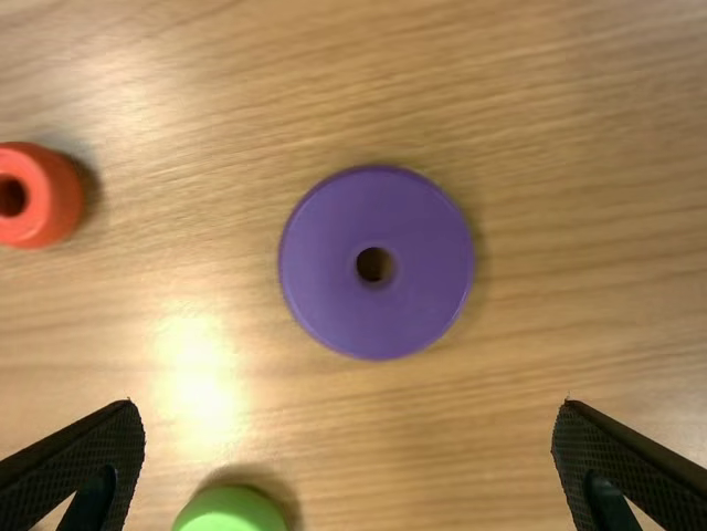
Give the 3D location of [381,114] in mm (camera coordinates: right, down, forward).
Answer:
(14, -63, 176)

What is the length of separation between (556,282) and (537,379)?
4.3 centimetres

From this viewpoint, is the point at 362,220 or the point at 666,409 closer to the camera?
the point at 362,220

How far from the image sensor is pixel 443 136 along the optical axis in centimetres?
17.5

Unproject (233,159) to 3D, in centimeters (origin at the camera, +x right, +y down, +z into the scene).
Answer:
(-4.8, -4.6, 18.2)

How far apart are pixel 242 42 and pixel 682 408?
0.801 feet

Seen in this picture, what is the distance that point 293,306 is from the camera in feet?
0.554

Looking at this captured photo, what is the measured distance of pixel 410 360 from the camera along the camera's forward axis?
0.188m

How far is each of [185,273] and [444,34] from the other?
0.484 feet

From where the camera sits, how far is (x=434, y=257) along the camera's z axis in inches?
6.41

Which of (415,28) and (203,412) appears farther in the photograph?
(203,412)

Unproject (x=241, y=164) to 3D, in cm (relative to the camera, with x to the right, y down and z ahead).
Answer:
(-4.4, -4.4, 18.2)

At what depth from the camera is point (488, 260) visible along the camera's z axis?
181 millimetres

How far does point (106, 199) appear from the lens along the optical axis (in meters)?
0.187

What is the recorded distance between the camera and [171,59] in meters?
0.178

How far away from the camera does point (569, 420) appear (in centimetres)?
8.8

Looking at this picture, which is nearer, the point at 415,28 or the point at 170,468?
the point at 415,28

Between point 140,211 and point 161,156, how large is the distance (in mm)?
26

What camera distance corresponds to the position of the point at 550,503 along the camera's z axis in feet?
0.635

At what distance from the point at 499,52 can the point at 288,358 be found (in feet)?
0.509

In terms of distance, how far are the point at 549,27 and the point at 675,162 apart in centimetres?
7.5
